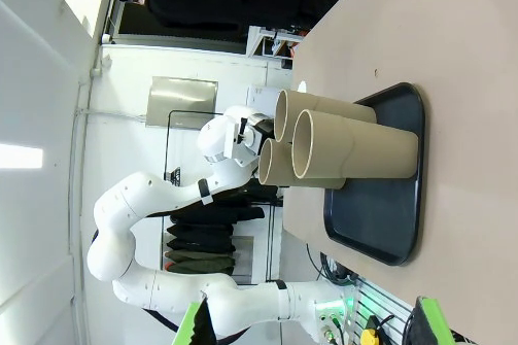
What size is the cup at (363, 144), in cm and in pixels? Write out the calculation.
True size ≈ 16.9 cm
Opposite edges: (292, 144), (417, 144)
Apparent size = 417 − 292 = 125 px
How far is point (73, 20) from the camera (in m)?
2.952
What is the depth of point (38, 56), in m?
2.438
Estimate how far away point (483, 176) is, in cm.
36.7
